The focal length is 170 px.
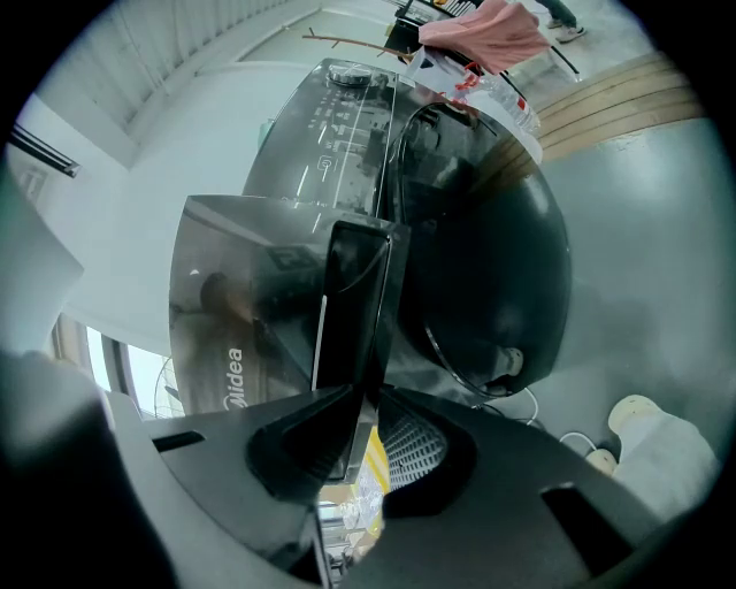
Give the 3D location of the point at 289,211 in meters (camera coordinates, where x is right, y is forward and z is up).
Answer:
(-0.051, 0.096, 0.054)

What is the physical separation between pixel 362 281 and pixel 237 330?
0.087m

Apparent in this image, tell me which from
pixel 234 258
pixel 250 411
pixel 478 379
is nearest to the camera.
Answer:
pixel 250 411

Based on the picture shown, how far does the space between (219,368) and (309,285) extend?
91 millimetres

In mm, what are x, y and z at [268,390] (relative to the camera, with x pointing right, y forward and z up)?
(-69, 99, -63)

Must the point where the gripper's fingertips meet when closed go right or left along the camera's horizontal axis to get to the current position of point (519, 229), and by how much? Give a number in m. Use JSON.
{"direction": "right", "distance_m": 0.408}

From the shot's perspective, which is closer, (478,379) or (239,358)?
(239,358)

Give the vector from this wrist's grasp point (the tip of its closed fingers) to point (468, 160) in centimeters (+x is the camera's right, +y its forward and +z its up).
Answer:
(32.4, 32.8, 49.6)

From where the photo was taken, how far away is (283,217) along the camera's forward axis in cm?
9.6

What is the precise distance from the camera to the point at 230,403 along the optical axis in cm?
9.6

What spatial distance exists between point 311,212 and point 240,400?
0.456 feet

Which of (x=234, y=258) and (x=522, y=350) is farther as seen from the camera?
(x=522, y=350)

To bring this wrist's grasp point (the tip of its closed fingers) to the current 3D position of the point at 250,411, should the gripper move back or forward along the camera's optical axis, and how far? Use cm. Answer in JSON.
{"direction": "back", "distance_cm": 5.0}

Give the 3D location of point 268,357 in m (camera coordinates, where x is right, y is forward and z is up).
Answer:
(-0.065, 0.098, -0.038)

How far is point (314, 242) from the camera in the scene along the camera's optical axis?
3.89 inches

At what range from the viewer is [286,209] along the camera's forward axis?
9.6cm

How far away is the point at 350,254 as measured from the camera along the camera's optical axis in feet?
0.331

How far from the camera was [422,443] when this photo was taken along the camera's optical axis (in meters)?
0.064

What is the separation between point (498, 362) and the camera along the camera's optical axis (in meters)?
0.319

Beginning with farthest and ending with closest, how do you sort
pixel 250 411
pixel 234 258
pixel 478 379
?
pixel 478 379 → pixel 234 258 → pixel 250 411

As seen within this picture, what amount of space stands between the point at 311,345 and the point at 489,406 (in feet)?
2.712

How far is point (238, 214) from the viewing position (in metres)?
0.093

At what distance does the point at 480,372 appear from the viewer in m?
0.307

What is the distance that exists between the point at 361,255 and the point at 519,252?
1.642 feet

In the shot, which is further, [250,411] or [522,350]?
[522,350]

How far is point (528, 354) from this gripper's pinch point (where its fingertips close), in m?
0.489

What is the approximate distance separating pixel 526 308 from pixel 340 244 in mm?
515
